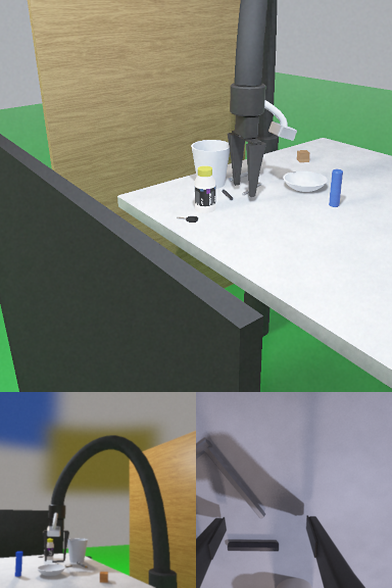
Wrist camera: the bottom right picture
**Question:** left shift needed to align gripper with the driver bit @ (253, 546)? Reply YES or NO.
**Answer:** YES.

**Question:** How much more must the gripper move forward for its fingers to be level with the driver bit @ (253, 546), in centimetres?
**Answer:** 0.7 centimetres.

